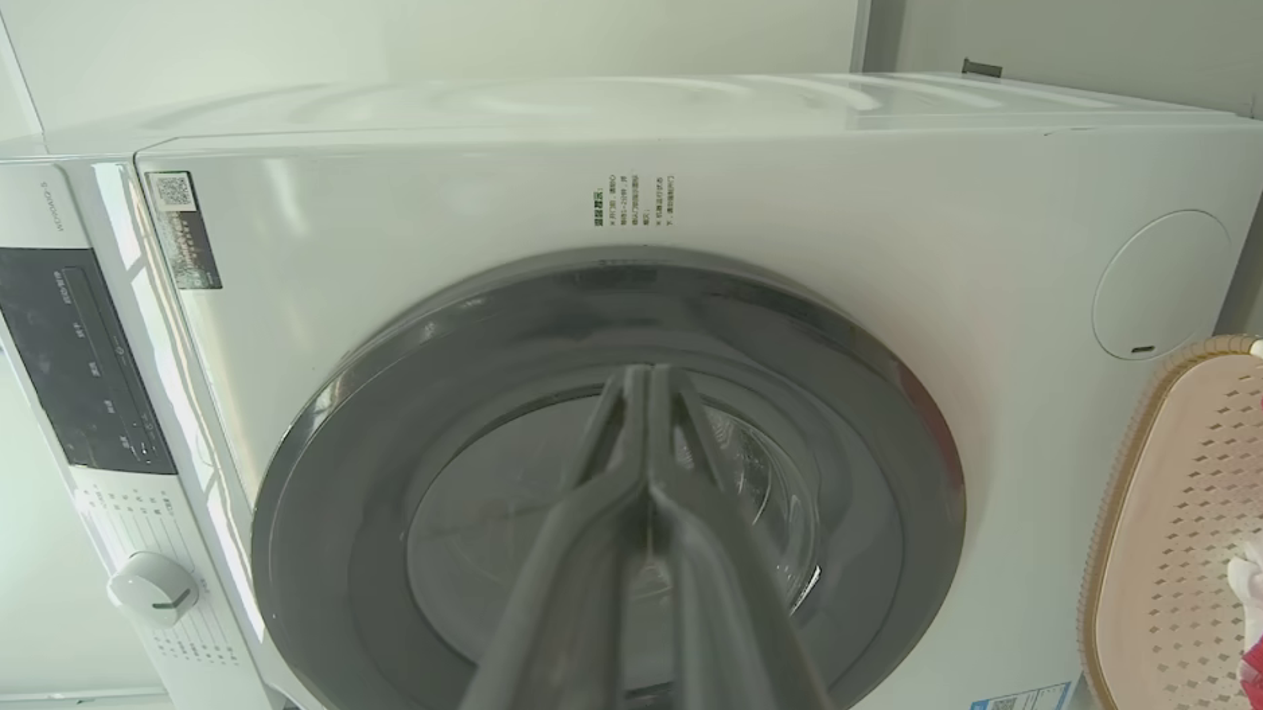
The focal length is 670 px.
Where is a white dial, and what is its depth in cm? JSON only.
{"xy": [155, 590], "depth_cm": 49.7}
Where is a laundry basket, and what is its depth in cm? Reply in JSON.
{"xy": [1212, 467], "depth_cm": 41.9}
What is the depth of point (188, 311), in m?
0.382
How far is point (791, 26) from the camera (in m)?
0.916
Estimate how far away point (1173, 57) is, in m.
0.525
